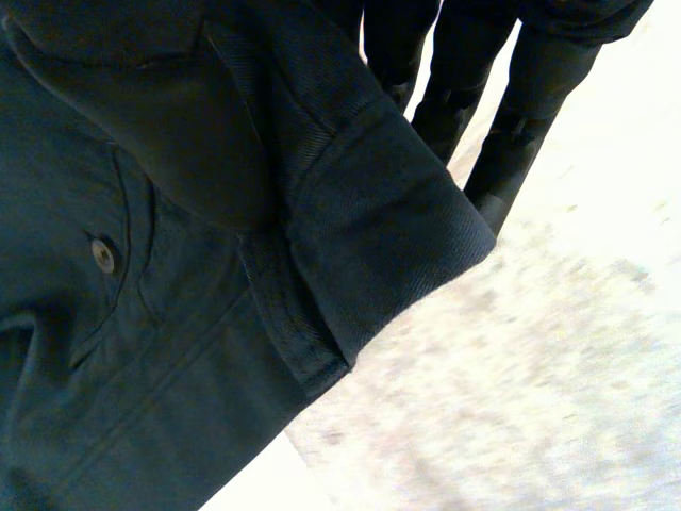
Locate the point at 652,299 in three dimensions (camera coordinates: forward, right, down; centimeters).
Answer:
(54.5, 41.4, 6.2)

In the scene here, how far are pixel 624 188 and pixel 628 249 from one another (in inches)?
3.35

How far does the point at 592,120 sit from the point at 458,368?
1.344 ft

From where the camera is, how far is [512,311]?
60.4cm

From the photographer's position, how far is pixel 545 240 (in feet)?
1.98

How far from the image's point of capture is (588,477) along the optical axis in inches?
21.27

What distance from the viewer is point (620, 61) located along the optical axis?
1.957 ft

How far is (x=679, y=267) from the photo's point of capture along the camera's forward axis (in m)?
0.54

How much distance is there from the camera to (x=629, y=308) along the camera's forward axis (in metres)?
0.55

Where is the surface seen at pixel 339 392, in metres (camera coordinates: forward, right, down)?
(0.676, 0.005, 0.226)

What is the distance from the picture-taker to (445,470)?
603 millimetres

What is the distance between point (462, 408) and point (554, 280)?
0.741ft

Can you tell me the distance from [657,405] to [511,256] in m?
0.26

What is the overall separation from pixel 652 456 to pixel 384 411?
34.6 cm

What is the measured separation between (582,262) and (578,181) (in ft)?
0.38

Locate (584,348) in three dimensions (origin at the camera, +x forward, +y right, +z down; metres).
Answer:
(0.564, 0.336, 0.131)

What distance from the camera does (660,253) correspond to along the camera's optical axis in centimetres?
54.9

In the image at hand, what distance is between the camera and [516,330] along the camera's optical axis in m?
0.60
